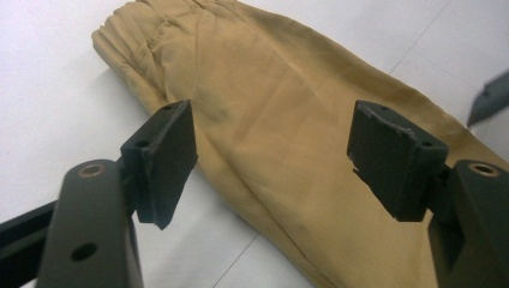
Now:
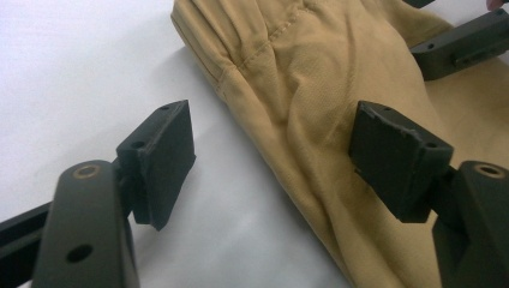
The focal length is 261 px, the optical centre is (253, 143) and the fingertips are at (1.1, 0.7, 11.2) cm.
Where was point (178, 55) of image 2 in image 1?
[106, 73]
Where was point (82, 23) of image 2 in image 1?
[41, 59]
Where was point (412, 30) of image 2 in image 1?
[271, 26]
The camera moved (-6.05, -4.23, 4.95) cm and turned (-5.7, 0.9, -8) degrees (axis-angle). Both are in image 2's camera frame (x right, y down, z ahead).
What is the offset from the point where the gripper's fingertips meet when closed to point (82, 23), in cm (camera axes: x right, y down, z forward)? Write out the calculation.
Match in image 1: (41, 59)
Lens distortion: small
Corrected for the turn = (41, 59) rotated by (5.7, -0.9, 8) degrees = (41, -3)
Disparity in x = 41 - 82 = -41 px
Pixels from centre = 41 - 253 = -212 px
Depth = (focal length * move right - pixels from centre * move ahead) / disparity = (261 * (-6.05) - (-212) * 4.95) / (-41) = (-1579.05 - (-1049.4)) / (-41) = -529.65 / (-41) = 12.9 cm
Right of the camera: about -8.6 cm
Down from the camera: about -6.0 cm
From the fingertips = (right, down, depth) - fingertips = (-8.6, -6.0, 12.9) - (1.1, 0.7, 11.2) = (-9.7, -6.7, 1.7) cm
Between the fingers? no
